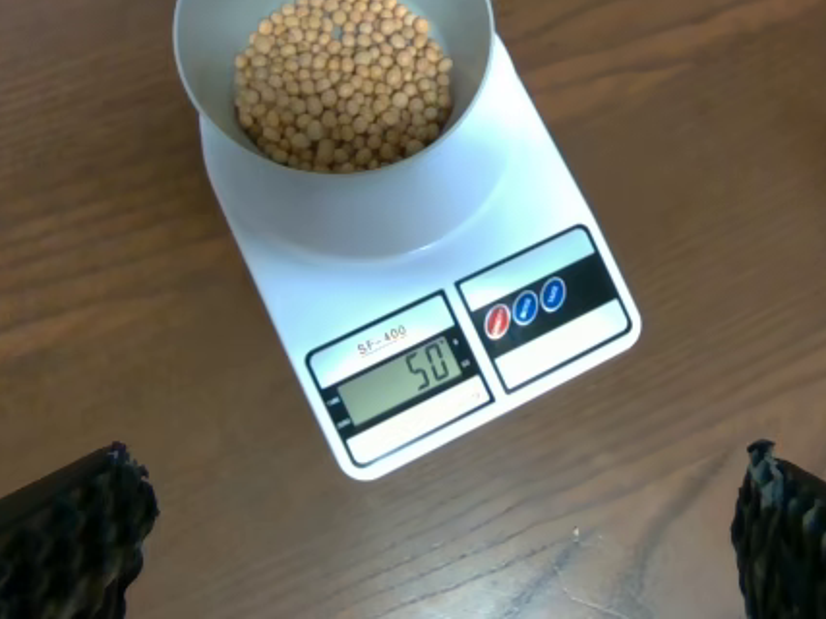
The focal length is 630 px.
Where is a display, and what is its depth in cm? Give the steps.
Pixel: (418, 370)
Edge pixels: (346, 405), (453, 355)
Span in the image = √((453 - 346)² + (405 - 355)²) = 118 px
Physical span ≈ 5.2 cm
Depth = focal length × physical span / span in the image = 630 × 5.2 / 118 = 27.8 cm
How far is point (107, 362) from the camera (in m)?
0.286
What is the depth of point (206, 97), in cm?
23.6
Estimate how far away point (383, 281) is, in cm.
28.0
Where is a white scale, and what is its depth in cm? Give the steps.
Pixel: (440, 325)
Edge pixels: (267, 308), (565, 169)
Span in the image = √((565 - 267)² + (308 - 169)²) = 329 px
Physical span ≈ 15.1 cm
Depth = focal length × physical span / span in the image = 630 × 15.1 / 329 = 28.9 cm
